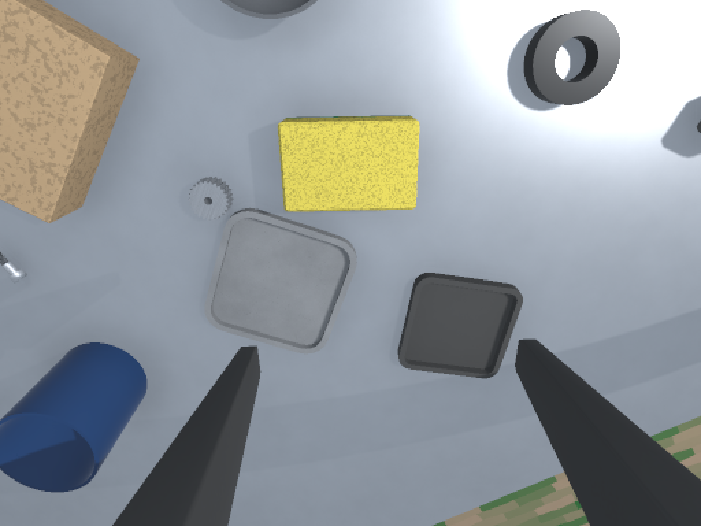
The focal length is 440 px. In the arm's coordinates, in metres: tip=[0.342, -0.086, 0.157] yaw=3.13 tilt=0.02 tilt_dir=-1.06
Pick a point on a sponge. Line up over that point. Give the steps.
Sponge: at (349, 163)
Where the gripper would land: (360, 166)
Gap right in the picture ≈ -0.008 m
Gap up in the picture ≈ 0.002 m
Picture right, in the arm's axes = (cos(yaw), sin(yaw)) = (cos(3.13), sin(3.13)) = (-1.000, 0.012)
Picture up, in the arm's axes = (-sin(yaw), cos(yaw)) = (-0.012, -1.000)
Move = gap right * picture right + gap up * picture up = -0.008 * (-1.000, 0.012) + 0.002 * (-0.012, -1.000) = (0.008, -0.002) m
Goal = tip + move = (0.342, -0.086) + (0.008, -0.002) = (0.350, -0.088) m
Length of the move = sqrt(0.008^2 + (-0.002)^2) = 0.008 m
Lined up before the move (within 0.02 m)? 0.008 < 0.02, so yes
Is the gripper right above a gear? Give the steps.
Gear: at (210, 197)
Where the gripper would land: (360, 166)
Gap right in the picture ≈ -0.131 m
Gap up in the picture ≈ -0.034 m
Picture right, in the arm's axes = (cos(yaw), sin(yaw)) = (cos(3.13), sin(3.13)) = (-1.000, 0.012)
Picture up, in the arm's axes = (-sin(yaw), cos(yaw)) = (-0.012, -1.000)
Move = gap right * picture right + gap up * picture up = -0.131 * (-1.000, 0.012) + (-0.034) * (-0.012, -1.000) = (0.131, 0.032) m
Goal = tip + move = (0.342, -0.086) + (0.131, 0.032) = (0.473, -0.054) m
Length of the move = sqrt(0.131^2 + 0.032^2) = 0.135 m
Lined up (within 0.02 m)? 0.135 >= 0.02, so no
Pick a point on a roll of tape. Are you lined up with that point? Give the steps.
Roll of tape: at (594, 65)
Where the gripper would land: (360, 166)
Gap right in the picture ≈ 0.179 m
Gap up in the picture ≈ 0.069 m
Picture right, in the arm's axes = (cos(yaw), sin(yaw)) = (cos(3.13), sin(3.13)) = (-1.000, 0.012)
Picture up, in the arm's axes = (-sin(yaw), cos(yaw)) = (-0.012, -1.000)
Move = gap right * picture right + gap up * picture up = 0.179 * (-1.000, 0.012) + 0.069 * (-0.012, -1.000) = (-0.180, -0.067) m
Goal = tip + move = (0.342, -0.086) + (-0.180, -0.067) = (0.162, -0.153) m
Length of the move = sqrt((-0.180)^2 + (-0.067)^2) = 0.192 m
Lined up (within 0.02 m)? 0.192 >= 0.02, so no
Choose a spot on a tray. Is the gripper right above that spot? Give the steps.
Tray: at (278, 281)
Where the gripper would land: (360, 166)
Gap right in the picture ≈ -0.077 m
Gap up in the picture ≈ -0.115 m
Picture right, in the arm's axes = (cos(yaw), sin(yaw)) = (cos(3.13), sin(3.13)) = (-1.000, 0.012)
Picture up, in the arm's axes = (-sin(yaw), cos(yaw)) = (-0.012, -1.000)
Move = gap right * picture right + gap up * picture up = -0.077 * (-1.000, 0.012) + (-0.115) * (-0.012, -1.000) = (0.078, 0.114) m
Goal = tip + move = (0.342, -0.086) + (0.078, 0.114) = (0.420, 0.028) m
Length of the move = sqrt(0.078^2 + 0.114^2) = 0.138 m
Lined up (within 0.02 m)? 0.138 >= 0.02, so no
